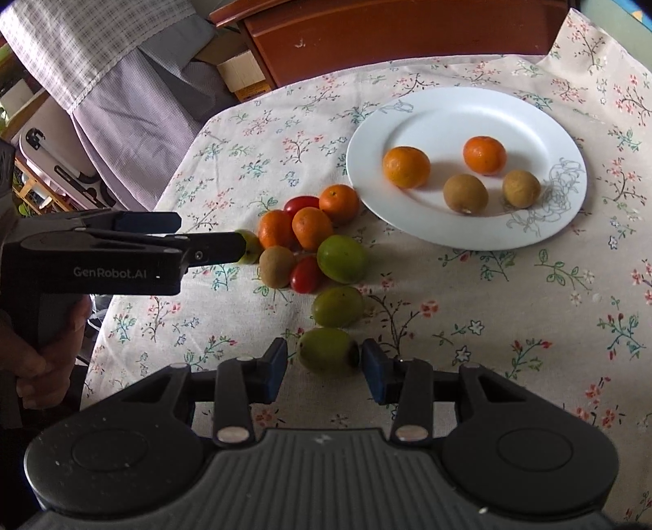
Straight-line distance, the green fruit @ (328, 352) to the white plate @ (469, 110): 26.3 cm.
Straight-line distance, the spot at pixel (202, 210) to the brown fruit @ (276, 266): 15.6 cm.
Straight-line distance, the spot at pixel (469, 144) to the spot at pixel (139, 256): 22.3 cm.
